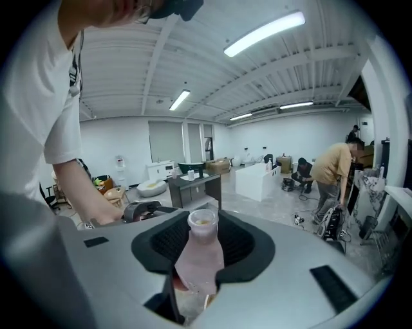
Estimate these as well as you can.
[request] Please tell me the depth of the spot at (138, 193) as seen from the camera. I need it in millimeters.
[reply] roughly 2590 millimeters
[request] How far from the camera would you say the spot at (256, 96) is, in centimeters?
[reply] roughly 282.8 centimeters
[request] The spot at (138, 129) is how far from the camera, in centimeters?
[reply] roughly 331.9 centimeters
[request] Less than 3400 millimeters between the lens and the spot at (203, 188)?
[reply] yes
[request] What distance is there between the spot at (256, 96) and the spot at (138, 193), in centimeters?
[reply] roughly 513.8 centimeters
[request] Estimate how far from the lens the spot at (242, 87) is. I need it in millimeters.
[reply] roughly 2345 millimeters
